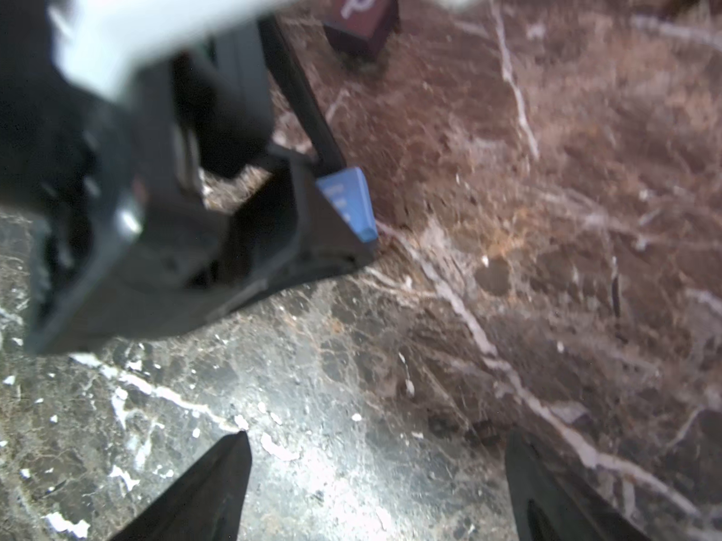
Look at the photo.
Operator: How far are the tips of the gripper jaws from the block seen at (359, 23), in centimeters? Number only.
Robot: 18.3
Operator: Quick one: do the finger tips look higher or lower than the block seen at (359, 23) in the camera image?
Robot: lower
